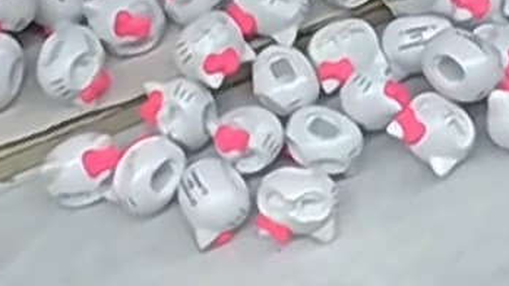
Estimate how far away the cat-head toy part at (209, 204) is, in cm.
32.6
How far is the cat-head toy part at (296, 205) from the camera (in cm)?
32.3
